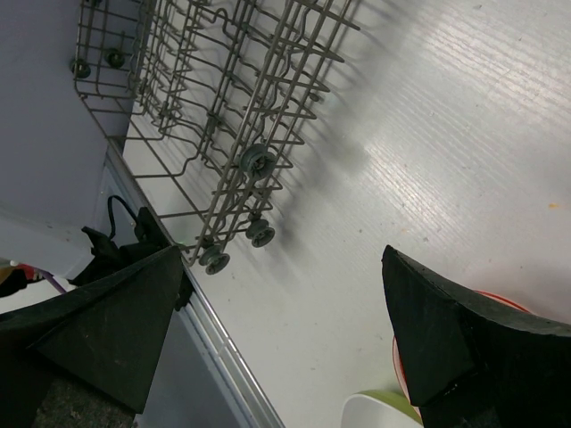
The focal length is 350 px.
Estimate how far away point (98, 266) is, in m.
0.510
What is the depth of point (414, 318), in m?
0.109
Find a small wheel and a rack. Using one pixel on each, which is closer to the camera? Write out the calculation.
Small wheel: pixel (256, 160), depth ≈ 32.3 cm
Rack: pixel (217, 84), depth ≈ 46.0 cm
Comparison: 32.3 < 46.0
Answer: small wheel
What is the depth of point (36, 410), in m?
0.070
